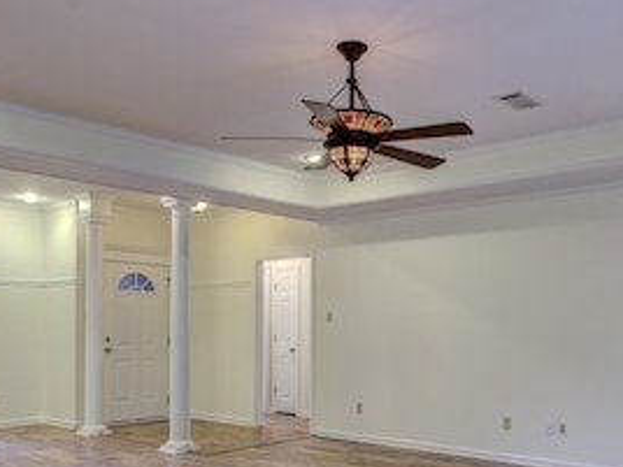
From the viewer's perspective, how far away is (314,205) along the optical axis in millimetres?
7359

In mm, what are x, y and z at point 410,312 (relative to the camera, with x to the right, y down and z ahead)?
(1051, 837, 7320)

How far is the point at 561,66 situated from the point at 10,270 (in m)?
7.50

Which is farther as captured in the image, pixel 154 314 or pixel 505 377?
pixel 154 314

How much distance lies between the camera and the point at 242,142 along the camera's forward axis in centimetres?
626

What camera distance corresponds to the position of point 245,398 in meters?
9.00

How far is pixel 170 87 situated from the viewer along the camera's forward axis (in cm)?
487

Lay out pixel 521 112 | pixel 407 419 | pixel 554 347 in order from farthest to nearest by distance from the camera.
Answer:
pixel 407 419, pixel 554 347, pixel 521 112

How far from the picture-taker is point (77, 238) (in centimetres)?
920

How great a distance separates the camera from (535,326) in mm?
6294

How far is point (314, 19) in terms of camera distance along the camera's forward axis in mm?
3801

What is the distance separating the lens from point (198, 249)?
987 centimetres

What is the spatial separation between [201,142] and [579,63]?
319 centimetres

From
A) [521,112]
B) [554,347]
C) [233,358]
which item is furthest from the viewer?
[233,358]

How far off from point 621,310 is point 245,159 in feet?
11.8

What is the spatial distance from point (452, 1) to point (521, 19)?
425 millimetres

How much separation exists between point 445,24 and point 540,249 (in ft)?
10.4

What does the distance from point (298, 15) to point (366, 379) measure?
4801mm

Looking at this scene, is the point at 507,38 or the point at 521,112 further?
the point at 521,112

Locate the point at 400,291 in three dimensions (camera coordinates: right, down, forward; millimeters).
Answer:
(965, 627, 7437)

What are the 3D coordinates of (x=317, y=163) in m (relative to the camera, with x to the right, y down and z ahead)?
(0.07, -0.51, 5.55)

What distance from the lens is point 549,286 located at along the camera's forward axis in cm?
625

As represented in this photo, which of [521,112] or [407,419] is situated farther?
[407,419]
